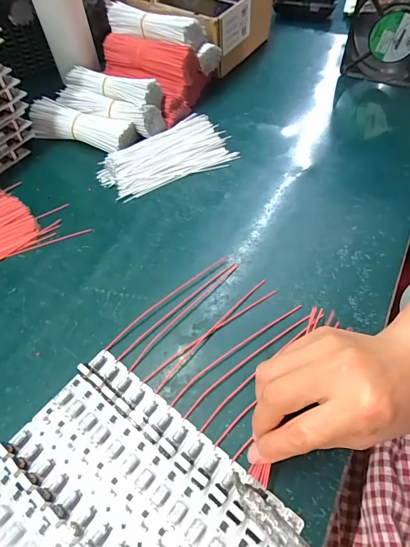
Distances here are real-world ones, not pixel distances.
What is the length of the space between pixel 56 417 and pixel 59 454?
2.7 centimetres

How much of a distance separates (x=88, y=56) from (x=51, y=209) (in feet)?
0.973

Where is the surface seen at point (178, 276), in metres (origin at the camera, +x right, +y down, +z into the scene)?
(-0.026, 0.003, 0.345)

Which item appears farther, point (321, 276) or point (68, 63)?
point (68, 63)

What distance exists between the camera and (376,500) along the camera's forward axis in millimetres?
275

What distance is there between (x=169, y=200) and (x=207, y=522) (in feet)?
1.008

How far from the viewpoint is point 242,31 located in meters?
0.539

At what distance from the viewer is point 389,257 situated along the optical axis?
34.1cm

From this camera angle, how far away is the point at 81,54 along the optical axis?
53.8 centimetres

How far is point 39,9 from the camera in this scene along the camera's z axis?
1.586 feet

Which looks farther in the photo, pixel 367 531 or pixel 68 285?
pixel 68 285

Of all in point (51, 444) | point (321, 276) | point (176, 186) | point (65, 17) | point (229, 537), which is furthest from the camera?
point (65, 17)

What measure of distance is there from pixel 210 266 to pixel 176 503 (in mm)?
197

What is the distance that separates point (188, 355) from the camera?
296 millimetres

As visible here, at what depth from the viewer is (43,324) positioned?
32.0cm

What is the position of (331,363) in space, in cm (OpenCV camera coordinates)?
(7.4, 5.3, 20.7)

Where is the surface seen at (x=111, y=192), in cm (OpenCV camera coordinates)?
(-11.0, -9.6, 41.8)

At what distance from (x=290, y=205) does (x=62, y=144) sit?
0.325 m

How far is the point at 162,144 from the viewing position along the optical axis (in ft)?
1.455

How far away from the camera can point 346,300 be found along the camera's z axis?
0.316m

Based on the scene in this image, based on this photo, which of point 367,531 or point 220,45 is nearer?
point 367,531

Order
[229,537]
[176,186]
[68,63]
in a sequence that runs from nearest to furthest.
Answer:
[229,537] → [176,186] → [68,63]

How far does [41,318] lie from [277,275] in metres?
0.223
